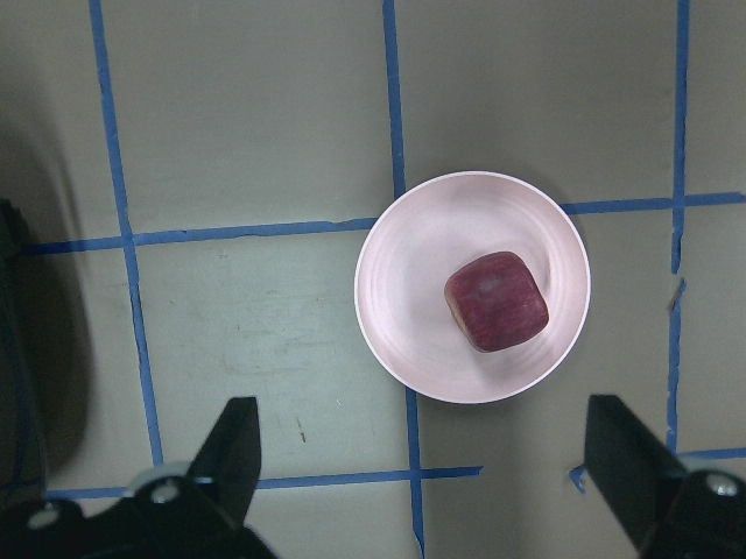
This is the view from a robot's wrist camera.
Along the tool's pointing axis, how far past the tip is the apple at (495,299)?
24.3 centimeters
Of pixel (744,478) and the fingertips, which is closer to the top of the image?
the fingertips
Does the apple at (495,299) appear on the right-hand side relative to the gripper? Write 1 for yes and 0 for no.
1
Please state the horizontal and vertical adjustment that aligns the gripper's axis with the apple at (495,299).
right: 6.6 centimeters and down: 2.8 centimeters
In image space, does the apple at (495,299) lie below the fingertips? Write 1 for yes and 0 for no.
0
